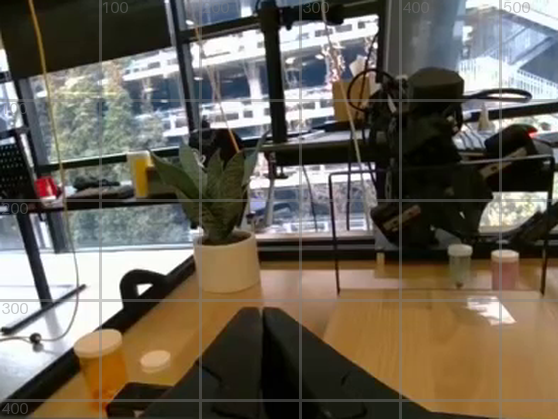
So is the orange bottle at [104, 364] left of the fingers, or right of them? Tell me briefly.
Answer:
That's left.
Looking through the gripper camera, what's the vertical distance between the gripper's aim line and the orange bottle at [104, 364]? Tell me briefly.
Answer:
Go 19.2 centimetres down.
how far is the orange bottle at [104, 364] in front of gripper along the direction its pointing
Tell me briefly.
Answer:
Still 27.4 centimetres.
